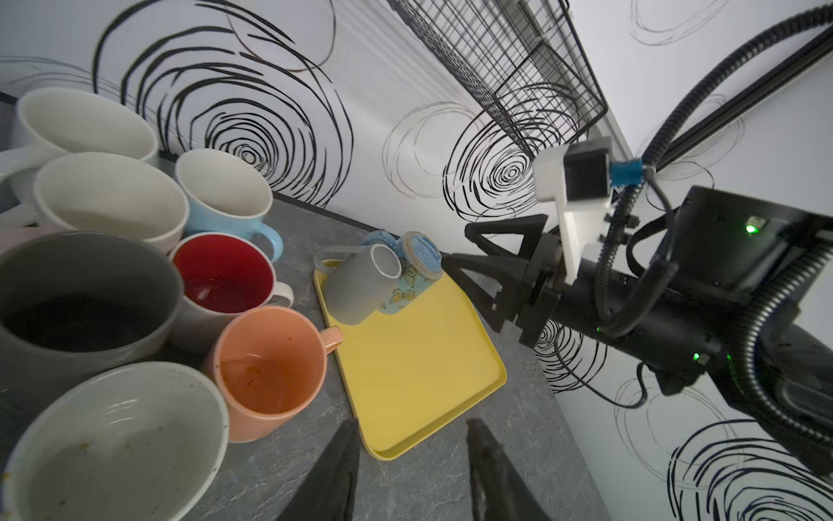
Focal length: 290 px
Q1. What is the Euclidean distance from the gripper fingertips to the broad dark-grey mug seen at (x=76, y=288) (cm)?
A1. 25.3 centimeters

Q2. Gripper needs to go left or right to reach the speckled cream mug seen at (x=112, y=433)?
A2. Left

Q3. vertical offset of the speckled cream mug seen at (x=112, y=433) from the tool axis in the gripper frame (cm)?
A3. 11.3 centimeters down

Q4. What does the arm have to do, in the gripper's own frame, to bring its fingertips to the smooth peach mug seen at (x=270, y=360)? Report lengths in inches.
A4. 5.8 inches left / 5.3 inches down / 6.9 inches forward

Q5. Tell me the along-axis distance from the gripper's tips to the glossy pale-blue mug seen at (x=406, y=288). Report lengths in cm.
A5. 31.8 centimeters

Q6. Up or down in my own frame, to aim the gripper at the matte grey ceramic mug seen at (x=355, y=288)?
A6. Down

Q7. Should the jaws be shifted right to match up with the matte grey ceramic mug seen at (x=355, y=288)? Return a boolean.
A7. False

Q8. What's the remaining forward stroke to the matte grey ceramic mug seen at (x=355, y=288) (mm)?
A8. 267 millimeters

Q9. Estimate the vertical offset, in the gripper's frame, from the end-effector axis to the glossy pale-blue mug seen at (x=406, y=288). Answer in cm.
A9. 13.9 centimeters down

